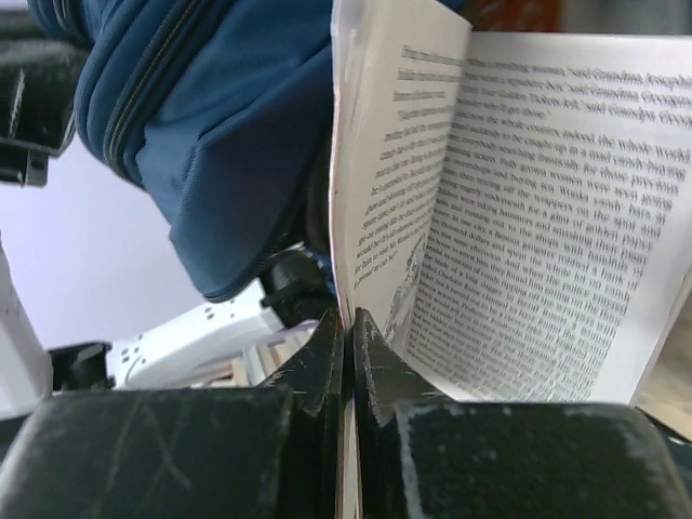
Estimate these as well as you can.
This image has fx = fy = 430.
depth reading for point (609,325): 8.1 inches.
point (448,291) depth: 9.6 inches.
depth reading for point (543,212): 8.1 inches.
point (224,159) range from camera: 6.2 inches.
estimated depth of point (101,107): 6.4 inches.
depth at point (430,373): 10.4 inches.
